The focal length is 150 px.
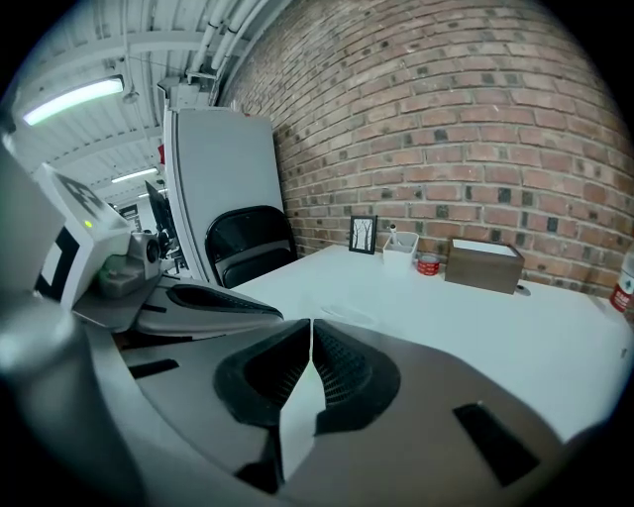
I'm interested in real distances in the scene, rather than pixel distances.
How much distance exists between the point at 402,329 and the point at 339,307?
0.445 feet

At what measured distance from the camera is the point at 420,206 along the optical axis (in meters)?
0.418

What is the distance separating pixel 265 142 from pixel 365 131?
1.715ft

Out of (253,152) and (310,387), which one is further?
(253,152)

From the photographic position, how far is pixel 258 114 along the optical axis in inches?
32.56

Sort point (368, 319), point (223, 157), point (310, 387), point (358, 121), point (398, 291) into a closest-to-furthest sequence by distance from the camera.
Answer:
point (310, 387) → point (368, 319) → point (398, 291) → point (358, 121) → point (223, 157)

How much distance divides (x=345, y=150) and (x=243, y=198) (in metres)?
0.509

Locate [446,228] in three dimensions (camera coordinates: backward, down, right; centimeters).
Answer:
(-37.9, -6.6, 40.6)

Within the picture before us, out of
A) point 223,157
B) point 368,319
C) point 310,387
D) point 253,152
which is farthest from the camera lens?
point 253,152

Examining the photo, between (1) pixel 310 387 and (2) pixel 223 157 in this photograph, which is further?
(2) pixel 223 157

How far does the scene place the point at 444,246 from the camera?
0.397 metres

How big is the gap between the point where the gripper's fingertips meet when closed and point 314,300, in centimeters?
25.0

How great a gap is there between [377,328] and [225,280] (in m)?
0.632

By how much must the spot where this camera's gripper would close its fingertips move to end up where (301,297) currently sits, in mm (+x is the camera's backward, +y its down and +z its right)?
(-257, 68, -30)

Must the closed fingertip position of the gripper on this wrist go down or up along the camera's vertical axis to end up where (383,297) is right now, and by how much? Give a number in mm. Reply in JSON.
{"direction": "down", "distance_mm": 58}

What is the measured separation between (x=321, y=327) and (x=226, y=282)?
659 millimetres

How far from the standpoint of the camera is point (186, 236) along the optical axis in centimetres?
50.9

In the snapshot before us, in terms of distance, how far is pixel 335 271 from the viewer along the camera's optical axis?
47.3 centimetres

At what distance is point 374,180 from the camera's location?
49.8cm

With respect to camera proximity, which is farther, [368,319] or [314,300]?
[314,300]

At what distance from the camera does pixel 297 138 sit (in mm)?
675

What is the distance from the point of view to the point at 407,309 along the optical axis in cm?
26.8

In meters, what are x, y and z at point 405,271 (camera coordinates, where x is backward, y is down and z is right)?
(-0.402, 0.067, 0.265)

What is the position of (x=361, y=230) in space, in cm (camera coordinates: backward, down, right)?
(-58.0, -7.7, 17.9)

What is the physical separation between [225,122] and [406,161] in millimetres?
796

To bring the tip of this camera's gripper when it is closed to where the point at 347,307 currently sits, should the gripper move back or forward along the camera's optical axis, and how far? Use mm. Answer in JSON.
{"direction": "forward", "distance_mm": 202}

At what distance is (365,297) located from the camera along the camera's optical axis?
0.332 metres
